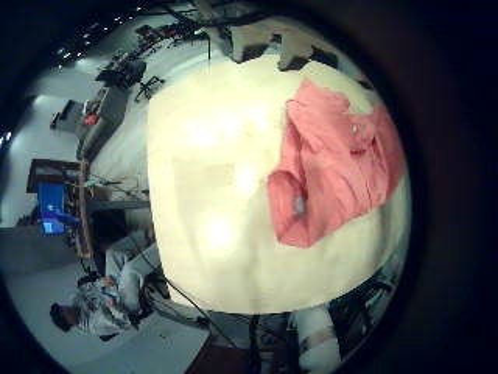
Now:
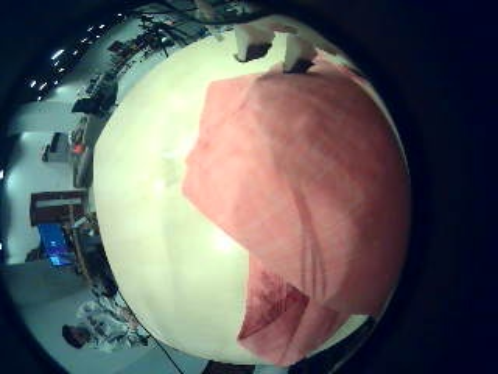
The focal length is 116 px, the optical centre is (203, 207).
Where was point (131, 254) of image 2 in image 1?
[215, 178]
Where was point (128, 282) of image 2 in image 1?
[187, 219]
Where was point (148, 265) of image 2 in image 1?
[241, 183]
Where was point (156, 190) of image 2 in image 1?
[264, 128]
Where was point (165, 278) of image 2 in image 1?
[261, 191]
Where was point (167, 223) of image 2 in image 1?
[273, 147]
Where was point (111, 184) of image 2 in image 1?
[194, 122]
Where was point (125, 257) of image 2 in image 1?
[199, 185]
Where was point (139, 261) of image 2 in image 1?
[227, 182]
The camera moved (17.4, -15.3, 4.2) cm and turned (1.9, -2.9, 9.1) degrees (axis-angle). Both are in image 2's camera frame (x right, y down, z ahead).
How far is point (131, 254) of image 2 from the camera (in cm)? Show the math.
Match in image 1: (215, 178)
Lens distortion: too large to triangulate
Depth by eye ≈ 20.2 cm
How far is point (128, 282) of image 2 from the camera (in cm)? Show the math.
Match in image 1: (187, 219)
Lens distortion: too large to triangulate
Depth by eye ≈ 23.3 cm
